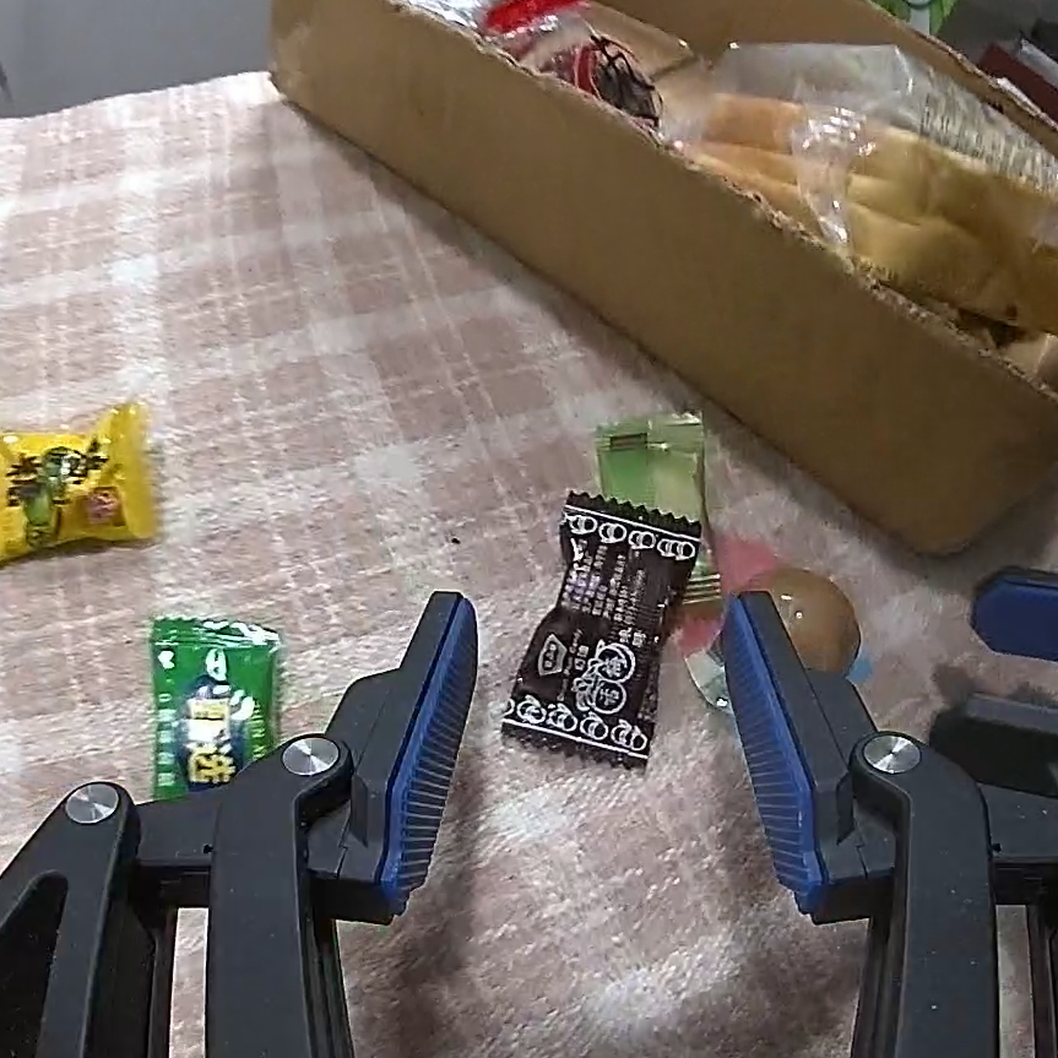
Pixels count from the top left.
[request] Is the dark packet @ (585, 689) less than 9 millimeters wide?
Options: No | Yes
[reply] No
[request] which direction does the dark packet @ (585, 689) need to be dragged to reach the green packet @ (210, 667), right or left?
Options: right | left
[reply] left
[request] From the camera's view, to reach the cardboard box @ (918, 424), which way must the dark packet @ (585, 689) travel horizontally?
Options: right | left
[reply] right
